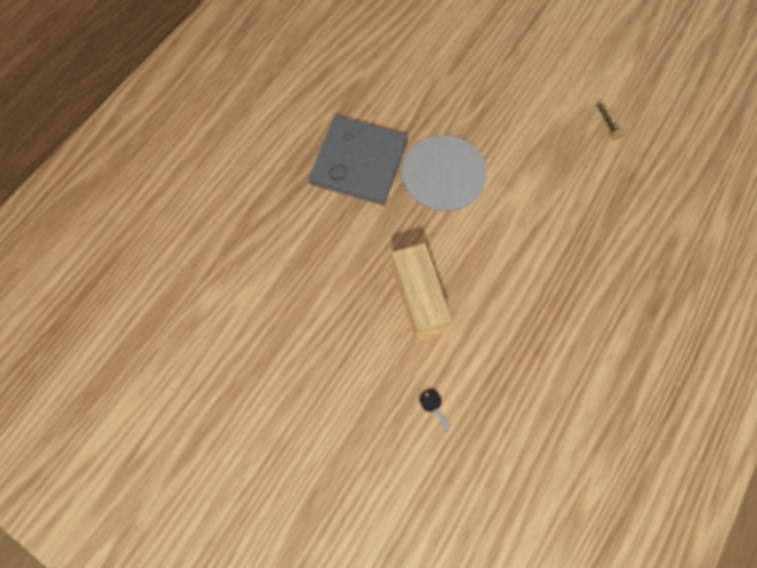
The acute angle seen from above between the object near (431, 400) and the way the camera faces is 25 deg.
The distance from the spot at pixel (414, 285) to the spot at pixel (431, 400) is 12.2 centimeters.
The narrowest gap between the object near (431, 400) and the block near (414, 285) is 5.2 centimeters.
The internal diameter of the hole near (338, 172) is 2.2 centimeters.
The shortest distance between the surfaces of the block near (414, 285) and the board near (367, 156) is 8.0 centimeters.
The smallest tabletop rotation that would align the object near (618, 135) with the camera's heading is 15 deg.
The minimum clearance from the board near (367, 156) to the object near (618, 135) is 24.3 centimeters.
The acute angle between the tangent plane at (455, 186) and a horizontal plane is 0 deg.
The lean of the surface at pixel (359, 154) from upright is 90 deg.
